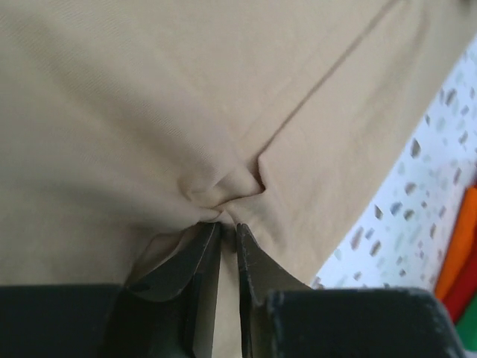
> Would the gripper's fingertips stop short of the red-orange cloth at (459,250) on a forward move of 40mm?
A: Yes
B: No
A
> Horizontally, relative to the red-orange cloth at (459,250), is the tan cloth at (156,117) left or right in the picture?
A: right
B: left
B
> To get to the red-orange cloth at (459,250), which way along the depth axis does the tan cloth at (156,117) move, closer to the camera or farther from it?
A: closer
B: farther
B
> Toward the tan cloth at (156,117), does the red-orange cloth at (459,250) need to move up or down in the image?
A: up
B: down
A
